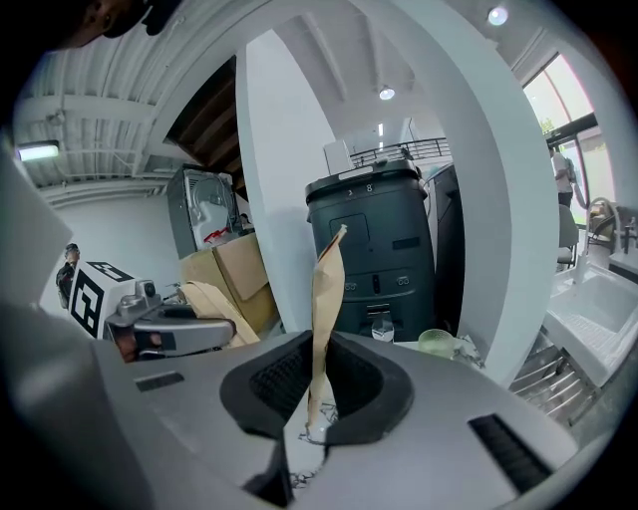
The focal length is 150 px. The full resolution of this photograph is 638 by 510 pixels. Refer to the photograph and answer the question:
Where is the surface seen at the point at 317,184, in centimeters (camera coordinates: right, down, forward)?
(-1.4, -27.8, 56.6)

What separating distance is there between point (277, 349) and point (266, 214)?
65.6 cm

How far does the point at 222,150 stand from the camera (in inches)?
57.68

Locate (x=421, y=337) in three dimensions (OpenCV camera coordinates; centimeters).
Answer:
(22.1, 18.3, 27.2)

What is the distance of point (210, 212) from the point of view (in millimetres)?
1169

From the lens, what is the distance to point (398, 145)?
13.674ft

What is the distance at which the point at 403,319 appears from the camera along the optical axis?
61.9 cm

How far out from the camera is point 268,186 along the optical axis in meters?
0.672

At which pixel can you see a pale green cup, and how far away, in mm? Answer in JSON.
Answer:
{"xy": [439, 344], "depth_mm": 255}

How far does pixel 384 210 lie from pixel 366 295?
1.225ft

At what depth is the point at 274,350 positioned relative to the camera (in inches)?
2.98

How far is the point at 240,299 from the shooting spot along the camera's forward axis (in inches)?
23.55

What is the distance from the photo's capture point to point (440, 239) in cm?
79.4

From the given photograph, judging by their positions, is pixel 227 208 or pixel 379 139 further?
pixel 379 139

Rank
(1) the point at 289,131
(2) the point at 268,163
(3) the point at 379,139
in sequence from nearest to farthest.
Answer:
(2) the point at 268,163, (1) the point at 289,131, (3) the point at 379,139

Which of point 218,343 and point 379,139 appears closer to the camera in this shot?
point 218,343

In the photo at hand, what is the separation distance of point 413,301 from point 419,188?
49.1 centimetres

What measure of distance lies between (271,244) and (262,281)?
0.193m
